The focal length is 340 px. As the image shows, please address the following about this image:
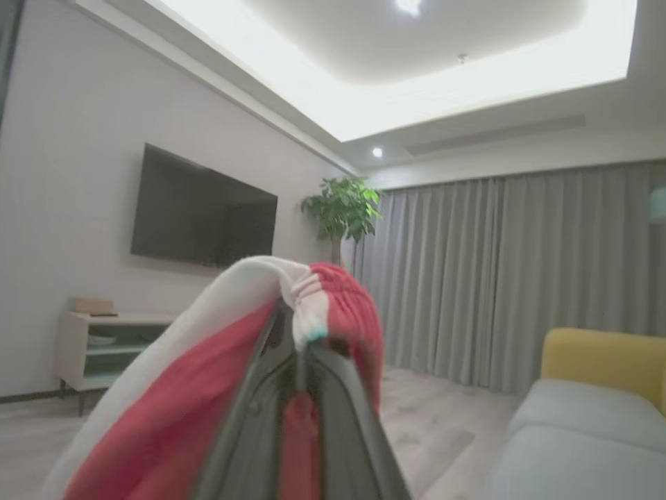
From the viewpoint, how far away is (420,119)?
10.732 feet

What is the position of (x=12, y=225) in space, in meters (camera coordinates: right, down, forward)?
(-1.657, -0.137, 1.596)

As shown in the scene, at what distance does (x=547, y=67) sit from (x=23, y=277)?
3635 millimetres

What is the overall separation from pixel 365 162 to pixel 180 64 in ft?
7.911

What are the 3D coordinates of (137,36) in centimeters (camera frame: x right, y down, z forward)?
(-124.2, -136.4, 213.5)

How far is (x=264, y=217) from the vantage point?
116.45 inches

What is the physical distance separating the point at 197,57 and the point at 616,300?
148.95 inches

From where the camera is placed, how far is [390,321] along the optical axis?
151.05 inches

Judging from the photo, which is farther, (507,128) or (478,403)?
(507,128)

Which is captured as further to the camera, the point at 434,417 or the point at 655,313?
the point at 655,313

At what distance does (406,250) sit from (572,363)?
197.5 centimetres

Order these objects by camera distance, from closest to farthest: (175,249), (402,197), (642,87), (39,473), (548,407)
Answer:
(39,473) < (548,407) < (175,249) < (642,87) < (402,197)

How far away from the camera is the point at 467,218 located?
3674 millimetres

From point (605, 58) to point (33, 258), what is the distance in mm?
3705

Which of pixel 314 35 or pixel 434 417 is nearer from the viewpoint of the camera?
pixel 434 417

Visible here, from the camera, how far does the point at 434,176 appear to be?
3917 mm

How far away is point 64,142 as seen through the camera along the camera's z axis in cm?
180.5

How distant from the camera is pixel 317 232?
12.160 ft

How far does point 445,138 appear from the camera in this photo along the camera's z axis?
3.606 m

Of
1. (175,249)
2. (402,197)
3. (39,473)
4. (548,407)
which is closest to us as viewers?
(39,473)

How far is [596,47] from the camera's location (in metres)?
2.368

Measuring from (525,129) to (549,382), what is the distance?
7.434ft

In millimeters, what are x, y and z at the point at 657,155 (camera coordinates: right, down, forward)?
(2565, -748, 2918)
